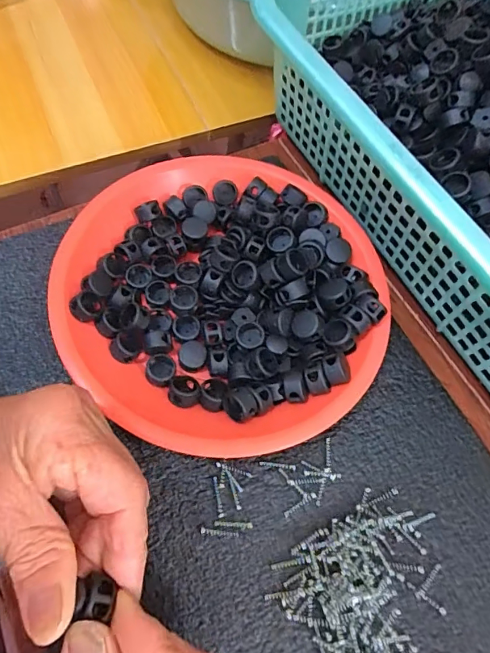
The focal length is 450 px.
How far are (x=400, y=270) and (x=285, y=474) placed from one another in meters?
0.157

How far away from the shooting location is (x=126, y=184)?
29.2cm

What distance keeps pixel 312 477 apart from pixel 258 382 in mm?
59

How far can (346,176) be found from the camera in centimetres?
31.7

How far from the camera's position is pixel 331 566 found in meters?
0.234

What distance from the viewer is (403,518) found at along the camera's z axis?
0.811 ft

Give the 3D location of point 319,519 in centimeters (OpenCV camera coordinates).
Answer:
(3.8, 10.0, 24.6)

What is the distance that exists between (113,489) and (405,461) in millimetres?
170

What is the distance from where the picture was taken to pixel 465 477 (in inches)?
10.51

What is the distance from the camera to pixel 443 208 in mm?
237

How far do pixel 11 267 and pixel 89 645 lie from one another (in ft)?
0.699

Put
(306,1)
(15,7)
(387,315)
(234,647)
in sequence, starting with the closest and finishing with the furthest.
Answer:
(234,647)
(387,315)
(306,1)
(15,7)

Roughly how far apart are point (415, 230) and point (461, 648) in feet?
0.704

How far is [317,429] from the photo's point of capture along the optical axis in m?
0.240

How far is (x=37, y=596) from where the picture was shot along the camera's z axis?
16.4cm

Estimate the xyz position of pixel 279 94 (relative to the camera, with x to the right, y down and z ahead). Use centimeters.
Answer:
(2.6, -17.9, 34.2)

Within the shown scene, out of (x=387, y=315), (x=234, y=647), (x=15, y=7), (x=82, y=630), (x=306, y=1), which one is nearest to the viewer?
(x=82, y=630)

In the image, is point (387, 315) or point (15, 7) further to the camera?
point (15, 7)

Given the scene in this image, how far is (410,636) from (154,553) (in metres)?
0.129

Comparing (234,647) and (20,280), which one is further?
(20,280)

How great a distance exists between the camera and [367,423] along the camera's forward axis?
27.3 cm

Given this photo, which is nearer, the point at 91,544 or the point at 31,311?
the point at 91,544

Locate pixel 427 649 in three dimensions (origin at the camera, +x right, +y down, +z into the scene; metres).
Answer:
(0.086, 0.153, 0.231)
